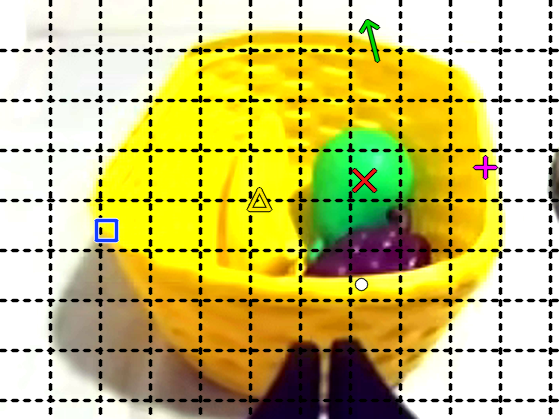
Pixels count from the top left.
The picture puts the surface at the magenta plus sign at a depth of 28 centimetres.
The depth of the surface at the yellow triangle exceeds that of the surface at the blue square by 11 centimetres.
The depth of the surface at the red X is 36 centimetres.
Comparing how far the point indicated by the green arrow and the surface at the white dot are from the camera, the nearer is the surface at the white dot.
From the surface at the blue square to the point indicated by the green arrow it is 48 centimetres.
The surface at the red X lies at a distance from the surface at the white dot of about 15 centimetres.
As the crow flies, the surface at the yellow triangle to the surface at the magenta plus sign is 14 centimetres.
